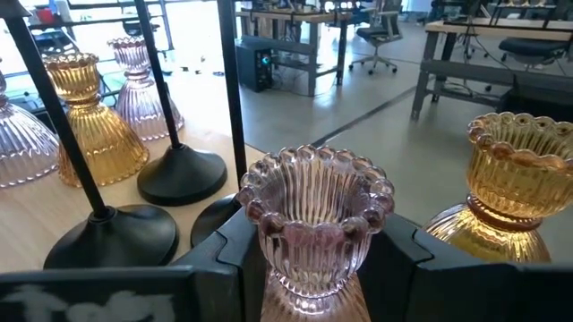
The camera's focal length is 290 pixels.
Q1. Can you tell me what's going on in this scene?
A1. A gripper is in front of a light wooden table holding ribbed glass pieces in amber and pale purple, along with slim black stands on round bases. Behind it is a bright room with a grey floor, workbenches and office chairs.

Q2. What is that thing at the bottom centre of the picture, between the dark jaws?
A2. It's a pinkish, ribbed glass holder with a scalloped, beaded rim.

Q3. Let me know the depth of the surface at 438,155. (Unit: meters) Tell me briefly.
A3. The range from the camera to the surface at 438,155 is 2.19 m.

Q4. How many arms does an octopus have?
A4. Eight

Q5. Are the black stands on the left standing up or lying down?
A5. Standing up

